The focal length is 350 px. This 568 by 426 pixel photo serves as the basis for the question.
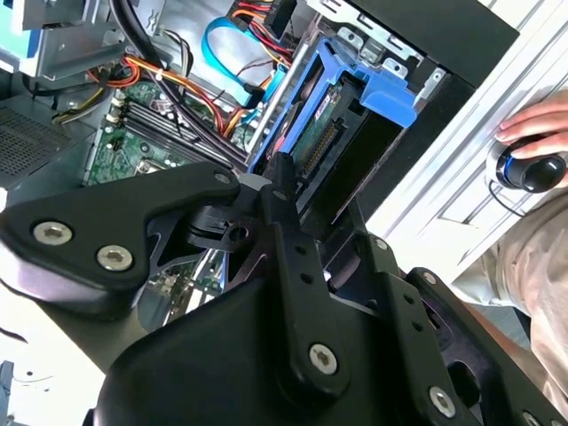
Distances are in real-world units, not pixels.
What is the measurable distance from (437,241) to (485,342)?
41.6cm

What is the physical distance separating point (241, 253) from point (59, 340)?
5.8 centimetres

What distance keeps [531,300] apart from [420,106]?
2.187 feet

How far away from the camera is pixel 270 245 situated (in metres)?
0.09

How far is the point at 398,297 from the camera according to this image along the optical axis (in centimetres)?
9.2

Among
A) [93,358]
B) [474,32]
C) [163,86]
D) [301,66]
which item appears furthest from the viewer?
[163,86]

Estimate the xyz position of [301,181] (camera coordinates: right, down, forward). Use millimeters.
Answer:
(7, -11, 135)

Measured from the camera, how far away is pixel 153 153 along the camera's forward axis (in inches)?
16.21

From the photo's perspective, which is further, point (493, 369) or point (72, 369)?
point (493, 369)

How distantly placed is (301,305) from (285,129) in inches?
4.38

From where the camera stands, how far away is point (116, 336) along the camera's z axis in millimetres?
66

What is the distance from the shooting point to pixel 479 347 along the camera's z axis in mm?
93

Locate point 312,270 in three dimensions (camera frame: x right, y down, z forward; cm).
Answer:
(0.7, 1.5, 8.7)

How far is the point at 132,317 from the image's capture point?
71mm

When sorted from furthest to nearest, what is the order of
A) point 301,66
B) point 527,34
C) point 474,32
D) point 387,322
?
point 527,34, point 301,66, point 474,32, point 387,322

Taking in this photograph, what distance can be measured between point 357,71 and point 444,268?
451 mm

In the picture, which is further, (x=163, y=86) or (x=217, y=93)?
(x=217, y=93)

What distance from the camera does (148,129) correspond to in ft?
1.29

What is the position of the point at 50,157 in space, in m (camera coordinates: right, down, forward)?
(-0.225, -0.052, 0.336)

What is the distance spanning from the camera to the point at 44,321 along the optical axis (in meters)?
0.06

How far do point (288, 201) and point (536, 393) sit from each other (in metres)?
0.08

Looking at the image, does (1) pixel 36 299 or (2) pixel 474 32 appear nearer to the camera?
(1) pixel 36 299

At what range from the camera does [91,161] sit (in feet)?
1.40
